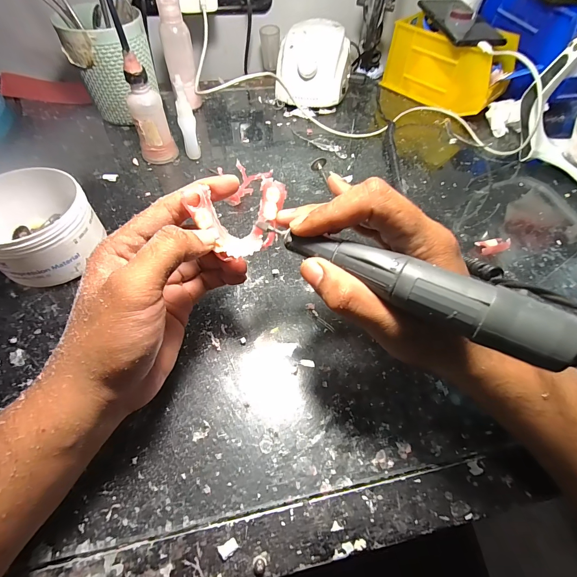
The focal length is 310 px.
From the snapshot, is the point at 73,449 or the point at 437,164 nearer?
the point at 73,449

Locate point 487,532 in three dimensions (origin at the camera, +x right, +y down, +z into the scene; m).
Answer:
(0.529, 0.651, 0.827)

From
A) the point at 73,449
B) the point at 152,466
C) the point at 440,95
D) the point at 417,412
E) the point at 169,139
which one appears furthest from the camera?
the point at 440,95

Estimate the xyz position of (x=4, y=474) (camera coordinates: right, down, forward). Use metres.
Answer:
(-0.129, 0.085, 0.142)

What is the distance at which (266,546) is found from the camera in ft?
0.620

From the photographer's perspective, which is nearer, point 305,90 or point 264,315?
point 264,315

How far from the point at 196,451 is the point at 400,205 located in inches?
7.97

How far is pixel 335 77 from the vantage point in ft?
1.464

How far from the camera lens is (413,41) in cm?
46.2

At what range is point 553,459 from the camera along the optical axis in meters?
0.189

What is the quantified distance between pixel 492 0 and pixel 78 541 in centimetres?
83.5

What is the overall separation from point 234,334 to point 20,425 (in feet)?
0.473

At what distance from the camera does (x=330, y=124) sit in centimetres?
45.7

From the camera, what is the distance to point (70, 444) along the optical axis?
0.157m

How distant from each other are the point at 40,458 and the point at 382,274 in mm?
188

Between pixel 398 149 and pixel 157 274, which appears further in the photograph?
pixel 398 149

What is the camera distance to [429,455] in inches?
8.70

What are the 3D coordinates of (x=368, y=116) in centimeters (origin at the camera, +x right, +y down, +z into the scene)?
(12.1, -26.2, 47.6)

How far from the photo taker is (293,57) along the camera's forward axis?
43.9 centimetres

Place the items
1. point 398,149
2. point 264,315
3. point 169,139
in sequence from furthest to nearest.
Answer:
1. point 398,149
2. point 169,139
3. point 264,315

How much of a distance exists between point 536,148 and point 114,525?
0.576 metres

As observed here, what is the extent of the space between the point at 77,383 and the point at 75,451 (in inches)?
1.46

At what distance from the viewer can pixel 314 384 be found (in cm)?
24.5
